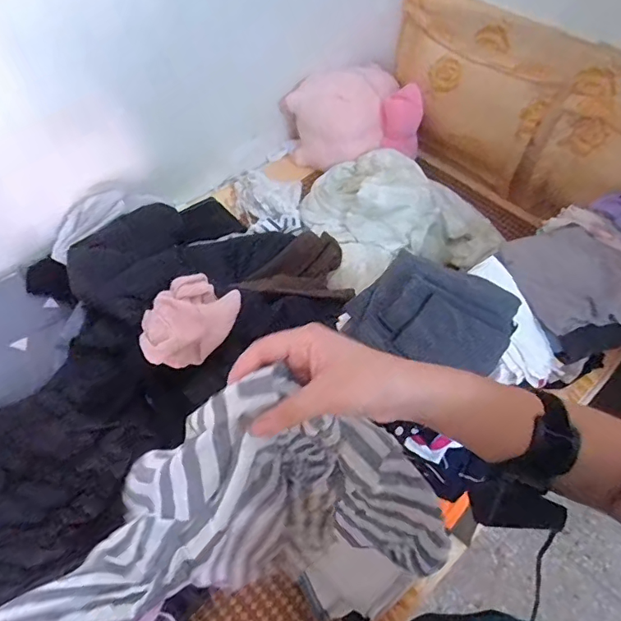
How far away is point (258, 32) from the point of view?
60.48 inches

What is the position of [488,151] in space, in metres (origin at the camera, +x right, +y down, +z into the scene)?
(0.531, -0.475, 1.483)

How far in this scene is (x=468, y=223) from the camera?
1.474m

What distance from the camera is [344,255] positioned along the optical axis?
4.228 feet

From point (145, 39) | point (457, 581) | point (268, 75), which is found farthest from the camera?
point (268, 75)

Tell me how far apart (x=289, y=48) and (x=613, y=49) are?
0.909m

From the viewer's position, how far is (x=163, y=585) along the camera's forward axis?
0.385 m

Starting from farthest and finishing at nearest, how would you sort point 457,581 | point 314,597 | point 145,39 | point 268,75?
point 268,75 > point 145,39 > point 457,581 > point 314,597

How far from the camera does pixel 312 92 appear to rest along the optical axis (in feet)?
4.965

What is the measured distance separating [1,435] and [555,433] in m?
0.894

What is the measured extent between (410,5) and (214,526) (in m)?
1.591

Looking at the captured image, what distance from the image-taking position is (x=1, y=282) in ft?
3.790

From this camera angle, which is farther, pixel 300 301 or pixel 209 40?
pixel 209 40

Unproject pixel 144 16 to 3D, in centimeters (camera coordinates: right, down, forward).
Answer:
(-47.5, -84.5, 142.5)

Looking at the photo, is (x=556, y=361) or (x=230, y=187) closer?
(x=556, y=361)

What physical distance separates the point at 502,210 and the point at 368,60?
0.653 meters

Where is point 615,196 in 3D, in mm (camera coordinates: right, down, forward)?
(705, -263, 1147)

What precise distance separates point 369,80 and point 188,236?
2.402 ft

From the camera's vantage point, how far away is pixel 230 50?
1.534 metres

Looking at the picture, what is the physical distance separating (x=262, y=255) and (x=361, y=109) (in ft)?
2.015

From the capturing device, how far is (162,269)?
1.156m

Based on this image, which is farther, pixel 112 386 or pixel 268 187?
pixel 268 187

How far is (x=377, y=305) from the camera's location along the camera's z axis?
0.801 metres
